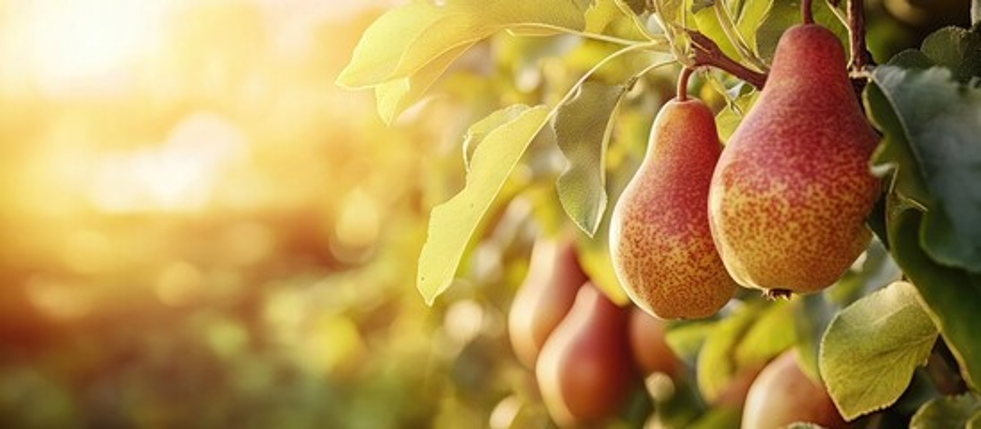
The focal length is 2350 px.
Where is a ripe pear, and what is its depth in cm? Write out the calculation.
Location: (796, 174)
Edges: (778, 292), (821, 27)
Size in the image = √((821 - 778)² + (292 - 27)²) = 268 px
Physical size ≈ 9.8 cm
Depth = focal length · physical size / size in the image = 2350 · 9.8 / 268 = 85.9 cm
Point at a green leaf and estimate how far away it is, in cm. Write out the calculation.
Location: (476, 195)
Edges: (420, 292), (526, 106)
Size in the image = √((526 - 420)² + (292 - 106)²) = 214 px
Physical size ≈ 9.1 cm
Depth = focal length · physical size / size in the image = 2350 · 9.1 / 214 = 99.9 cm
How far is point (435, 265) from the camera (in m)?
1.002
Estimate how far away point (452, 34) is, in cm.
97.7
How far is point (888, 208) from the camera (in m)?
0.845
